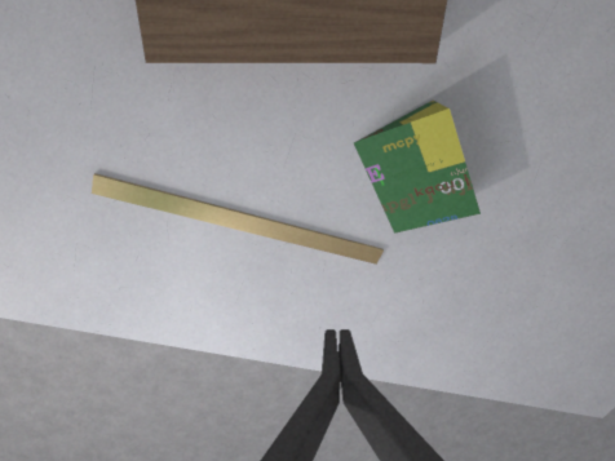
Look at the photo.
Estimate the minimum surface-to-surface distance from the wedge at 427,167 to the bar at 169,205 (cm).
1.9cm.
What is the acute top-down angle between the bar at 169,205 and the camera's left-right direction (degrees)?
20°.
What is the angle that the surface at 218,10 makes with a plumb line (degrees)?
90°.
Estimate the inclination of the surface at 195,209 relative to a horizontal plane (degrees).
1°.
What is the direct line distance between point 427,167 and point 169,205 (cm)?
21.9cm.
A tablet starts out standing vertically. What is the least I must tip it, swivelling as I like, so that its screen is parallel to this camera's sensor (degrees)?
60°.
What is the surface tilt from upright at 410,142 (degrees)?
67°.
